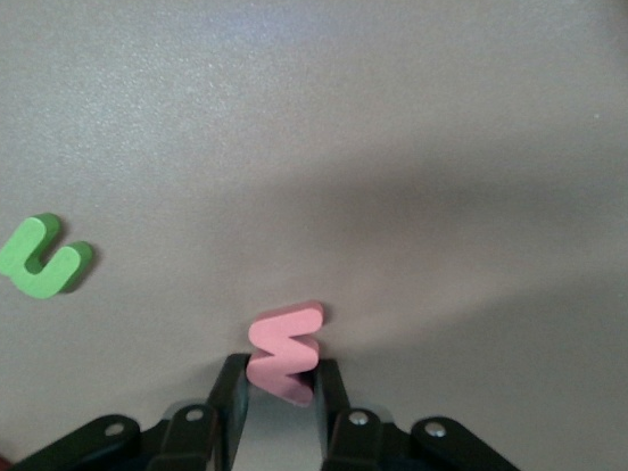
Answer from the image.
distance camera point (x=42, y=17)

Roughly 5 inches

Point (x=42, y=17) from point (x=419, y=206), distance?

Roughly 5 inches

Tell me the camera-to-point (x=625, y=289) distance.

Roughly 6 inches

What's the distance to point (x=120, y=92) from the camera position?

Roughly 6 inches

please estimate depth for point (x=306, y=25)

Roughly 5 inches

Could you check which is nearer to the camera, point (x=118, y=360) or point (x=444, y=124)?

Point (x=444, y=124)

